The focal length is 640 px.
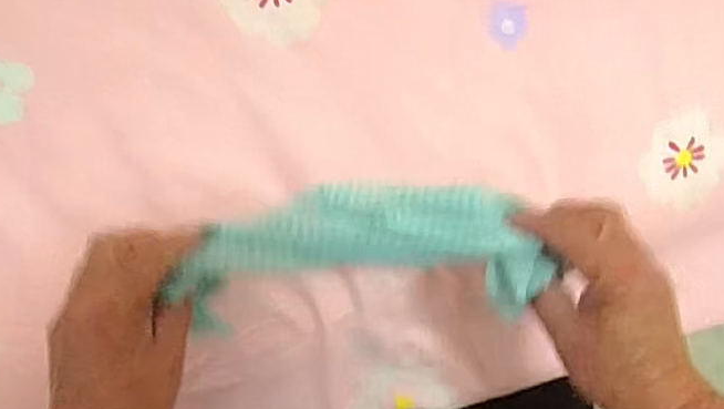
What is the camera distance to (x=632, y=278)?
1.018 feet

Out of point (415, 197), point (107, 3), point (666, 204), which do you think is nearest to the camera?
point (415, 197)

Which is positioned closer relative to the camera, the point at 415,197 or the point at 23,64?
the point at 415,197

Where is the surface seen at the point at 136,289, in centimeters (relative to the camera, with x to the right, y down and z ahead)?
(-11.3, 4.3, 32.4)

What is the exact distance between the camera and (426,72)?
1.522ft

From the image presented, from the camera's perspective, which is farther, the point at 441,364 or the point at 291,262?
the point at 441,364

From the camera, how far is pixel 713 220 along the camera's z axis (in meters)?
0.501

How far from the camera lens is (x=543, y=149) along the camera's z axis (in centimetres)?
47.8

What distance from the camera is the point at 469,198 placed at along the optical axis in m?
0.351

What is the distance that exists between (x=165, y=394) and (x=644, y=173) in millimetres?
369

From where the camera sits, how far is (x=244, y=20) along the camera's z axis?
0.446 meters

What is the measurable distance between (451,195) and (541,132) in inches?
6.29

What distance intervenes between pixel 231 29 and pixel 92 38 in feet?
0.315

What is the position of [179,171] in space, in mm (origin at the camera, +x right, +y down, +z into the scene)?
(-130, -24, 460)

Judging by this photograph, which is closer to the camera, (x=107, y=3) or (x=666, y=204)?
(x=107, y=3)

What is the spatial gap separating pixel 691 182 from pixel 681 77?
80 mm

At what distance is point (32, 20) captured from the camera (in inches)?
17.32

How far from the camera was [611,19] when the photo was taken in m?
0.472

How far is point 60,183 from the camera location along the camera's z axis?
0.457 meters

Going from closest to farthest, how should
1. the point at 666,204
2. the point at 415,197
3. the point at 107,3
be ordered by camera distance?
1. the point at 415,197
2. the point at 107,3
3. the point at 666,204

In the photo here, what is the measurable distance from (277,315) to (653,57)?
13.34 inches

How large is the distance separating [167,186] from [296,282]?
0.114m

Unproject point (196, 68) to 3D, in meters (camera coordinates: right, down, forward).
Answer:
(-0.115, -0.095, 0.450)
